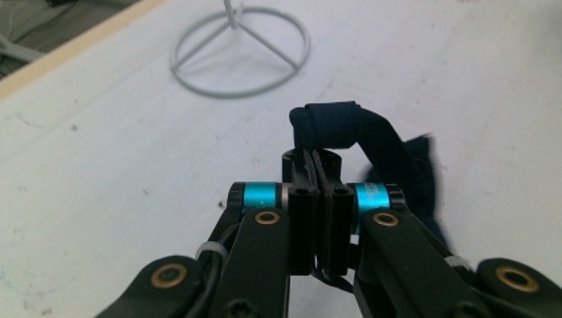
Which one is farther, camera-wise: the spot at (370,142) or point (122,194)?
Point (122,194), it's more distant.
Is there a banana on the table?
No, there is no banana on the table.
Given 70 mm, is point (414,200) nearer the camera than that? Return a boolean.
false
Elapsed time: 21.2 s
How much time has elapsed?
The elapsed time is 21.2 s.
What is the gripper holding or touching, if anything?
A dark blue piece of fabric
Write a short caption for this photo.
A black robotic gripper holds dark cloth above a white tabletop, near a round wire stand.
